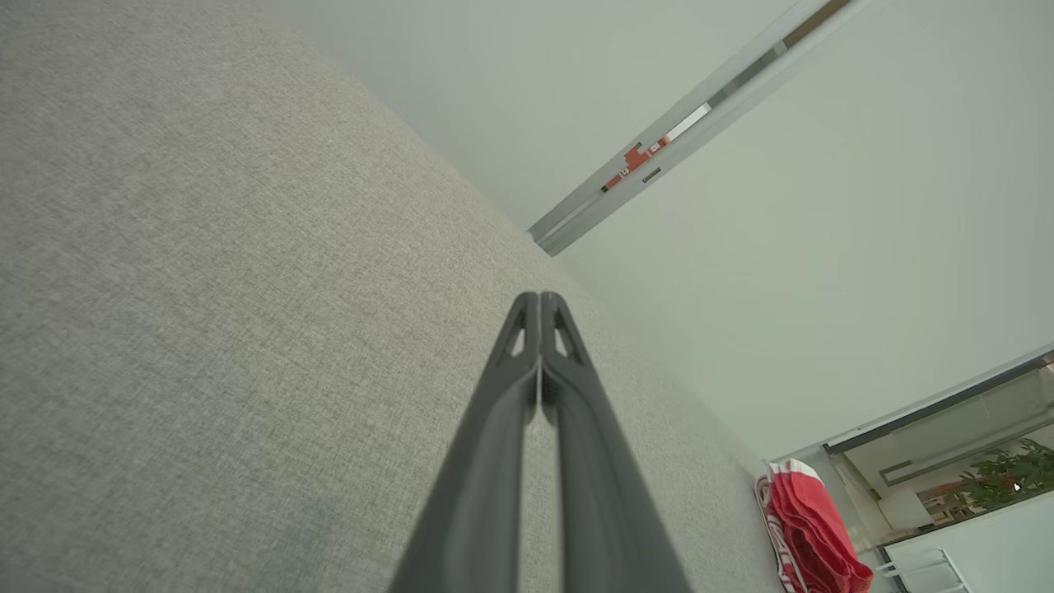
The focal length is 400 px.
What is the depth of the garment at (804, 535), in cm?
45.7
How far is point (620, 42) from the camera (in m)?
0.607
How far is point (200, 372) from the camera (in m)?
0.148
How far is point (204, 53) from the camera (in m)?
0.243
